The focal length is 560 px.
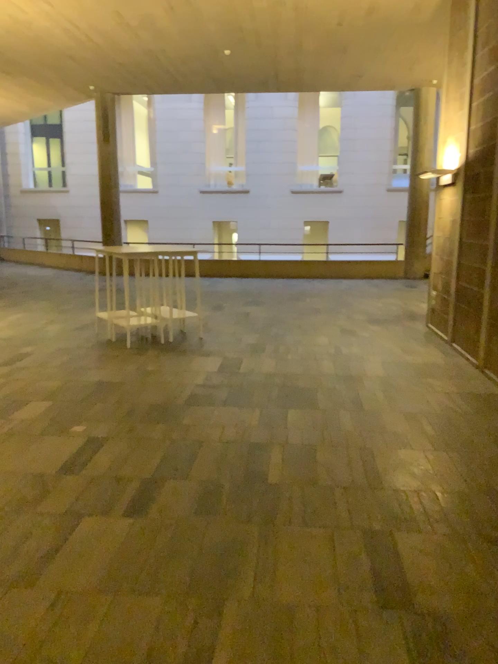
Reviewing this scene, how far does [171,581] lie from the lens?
243 cm

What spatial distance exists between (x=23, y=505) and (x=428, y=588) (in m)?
2.13

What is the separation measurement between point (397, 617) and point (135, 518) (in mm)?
1394

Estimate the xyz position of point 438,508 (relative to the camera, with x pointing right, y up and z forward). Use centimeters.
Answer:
(105, -101, 306)

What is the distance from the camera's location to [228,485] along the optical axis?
10.8 ft

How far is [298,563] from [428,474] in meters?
1.27

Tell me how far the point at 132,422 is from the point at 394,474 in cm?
198

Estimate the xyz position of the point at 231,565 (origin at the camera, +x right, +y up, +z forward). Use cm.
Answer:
(-8, -110, 254)

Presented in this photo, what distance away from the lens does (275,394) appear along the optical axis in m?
4.97

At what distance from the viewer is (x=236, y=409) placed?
4578 millimetres

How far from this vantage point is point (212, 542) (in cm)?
272

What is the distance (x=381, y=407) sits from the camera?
4.64 m

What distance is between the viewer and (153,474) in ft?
11.2

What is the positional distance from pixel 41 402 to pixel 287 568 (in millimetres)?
2916

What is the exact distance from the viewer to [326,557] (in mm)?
2607

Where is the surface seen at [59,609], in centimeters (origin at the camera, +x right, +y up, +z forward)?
(-76, -116, 225)

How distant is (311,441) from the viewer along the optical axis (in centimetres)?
394
